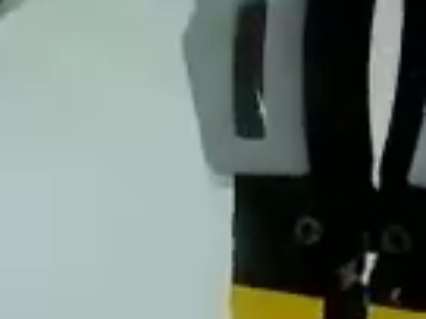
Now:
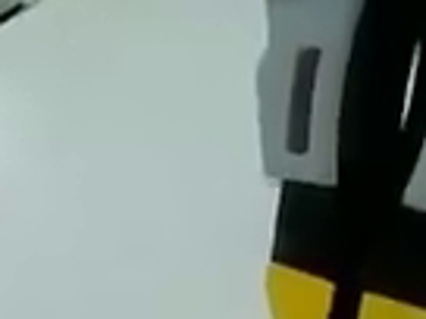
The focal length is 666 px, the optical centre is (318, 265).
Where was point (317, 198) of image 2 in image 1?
[285, 192]
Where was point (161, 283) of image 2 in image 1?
[130, 302]
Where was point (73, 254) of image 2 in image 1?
[39, 280]
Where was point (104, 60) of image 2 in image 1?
[59, 76]
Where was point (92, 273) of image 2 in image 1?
[59, 298]
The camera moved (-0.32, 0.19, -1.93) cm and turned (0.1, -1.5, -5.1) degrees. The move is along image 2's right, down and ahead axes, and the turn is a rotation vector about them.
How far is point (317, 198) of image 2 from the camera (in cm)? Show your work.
Match in image 1: (285, 192)
Lens distortion: small
Without the rotation = (285, 192) rotated by (-0.1, 1.5, 5.1) degrees = (309, 191)
Disparity in x = 309 - 317 = -8 px, too small to triangulate
Estimated depth: about 17.0 cm
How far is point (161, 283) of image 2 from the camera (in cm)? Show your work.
Match in image 1: (130, 302)
Lens distortion: too large to triangulate
Estimated depth: about 33.4 cm
